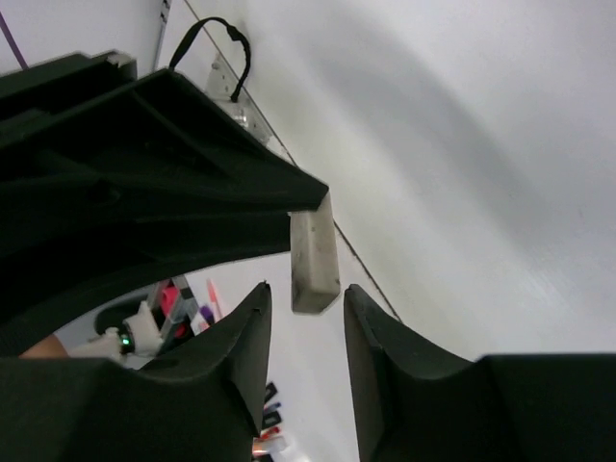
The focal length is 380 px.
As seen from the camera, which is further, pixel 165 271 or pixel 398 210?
pixel 398 210

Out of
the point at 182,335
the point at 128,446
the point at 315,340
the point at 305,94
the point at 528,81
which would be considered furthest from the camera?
the point at 182,335

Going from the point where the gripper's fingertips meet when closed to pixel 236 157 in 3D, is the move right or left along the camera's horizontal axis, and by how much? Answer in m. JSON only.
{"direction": "left", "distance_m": 0.028}

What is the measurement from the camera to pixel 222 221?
159mm

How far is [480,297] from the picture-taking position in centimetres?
38.7

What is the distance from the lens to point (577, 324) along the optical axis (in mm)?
327

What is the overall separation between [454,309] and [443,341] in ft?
0.14

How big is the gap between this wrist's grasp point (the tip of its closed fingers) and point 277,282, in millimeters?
503

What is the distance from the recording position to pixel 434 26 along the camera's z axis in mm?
369

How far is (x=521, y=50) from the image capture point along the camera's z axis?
1.044 feet

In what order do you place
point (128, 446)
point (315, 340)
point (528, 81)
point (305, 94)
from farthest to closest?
point (315, 340) > point (305, 94) > point (528, 81) > point (128, 446)

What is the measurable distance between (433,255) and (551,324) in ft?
0.42

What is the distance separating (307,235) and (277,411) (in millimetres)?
683

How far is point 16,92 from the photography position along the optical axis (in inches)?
4.54

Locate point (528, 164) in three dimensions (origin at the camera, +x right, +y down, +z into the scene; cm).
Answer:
(18.8, -6.3, 33.1)

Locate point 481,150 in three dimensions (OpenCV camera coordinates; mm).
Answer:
(159, -81, 359)

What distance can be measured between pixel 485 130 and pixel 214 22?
1.694ft

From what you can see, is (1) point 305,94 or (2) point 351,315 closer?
(2) point 351,315

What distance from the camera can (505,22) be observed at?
0.32 metres

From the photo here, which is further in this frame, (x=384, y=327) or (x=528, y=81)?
(x=528, y=81)

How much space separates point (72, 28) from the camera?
0.73 m

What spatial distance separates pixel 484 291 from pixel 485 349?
0.06 metres

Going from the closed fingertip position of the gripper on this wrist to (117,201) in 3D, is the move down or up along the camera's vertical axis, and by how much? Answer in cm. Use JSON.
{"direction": "up", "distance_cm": 3.2}

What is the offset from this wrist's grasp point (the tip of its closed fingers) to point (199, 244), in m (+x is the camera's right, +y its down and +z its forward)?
(-0.043, -0.018, 0.000)

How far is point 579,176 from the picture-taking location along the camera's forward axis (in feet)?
1.00

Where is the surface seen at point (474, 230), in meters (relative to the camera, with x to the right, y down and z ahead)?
(0.160, -0.005, 0.379)

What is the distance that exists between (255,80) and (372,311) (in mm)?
560
